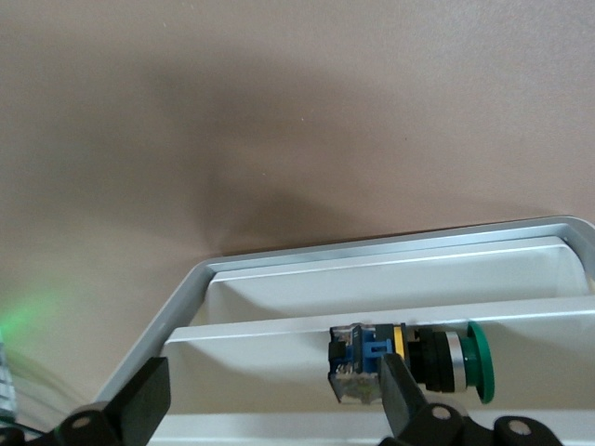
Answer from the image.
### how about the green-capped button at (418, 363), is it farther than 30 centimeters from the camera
no

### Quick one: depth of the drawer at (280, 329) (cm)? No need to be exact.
20 centimeters

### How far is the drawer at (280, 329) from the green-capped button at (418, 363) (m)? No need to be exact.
0.08 meters

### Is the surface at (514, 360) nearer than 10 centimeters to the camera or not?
no

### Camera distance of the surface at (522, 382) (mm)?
184 millimeters

